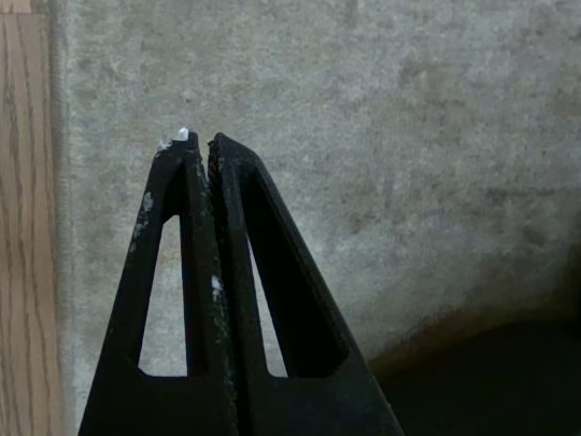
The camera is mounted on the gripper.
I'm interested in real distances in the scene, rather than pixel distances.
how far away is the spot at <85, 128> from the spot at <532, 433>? ~300 mm.
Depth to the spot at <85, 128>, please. ~442 mm.
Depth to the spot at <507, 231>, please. ~522 mm.
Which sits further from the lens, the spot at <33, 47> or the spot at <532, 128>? The spot at <532, 128>.
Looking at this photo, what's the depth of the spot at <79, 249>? ~469 mm.
